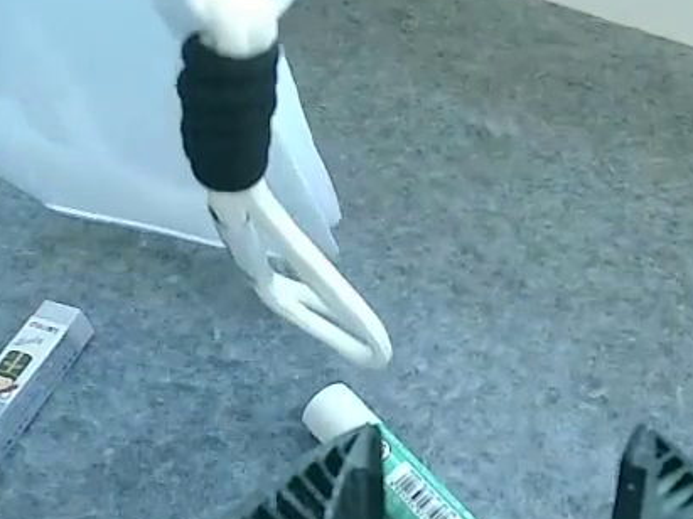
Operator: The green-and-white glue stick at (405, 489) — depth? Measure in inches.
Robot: 9.4 inches
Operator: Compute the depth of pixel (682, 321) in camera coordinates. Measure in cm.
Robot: 30.2 centimetres
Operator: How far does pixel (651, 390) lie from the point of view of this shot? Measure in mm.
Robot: 282 millimetres
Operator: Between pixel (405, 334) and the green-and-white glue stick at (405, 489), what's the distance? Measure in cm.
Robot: 7.6 centimetres
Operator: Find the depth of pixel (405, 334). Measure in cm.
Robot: 30.1 centimetres
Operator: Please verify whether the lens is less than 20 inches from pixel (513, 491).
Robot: Yes
